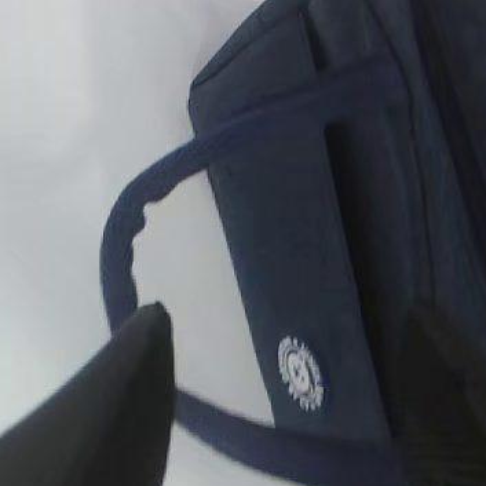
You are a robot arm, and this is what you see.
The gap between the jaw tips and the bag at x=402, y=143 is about 11.1 centimetres.
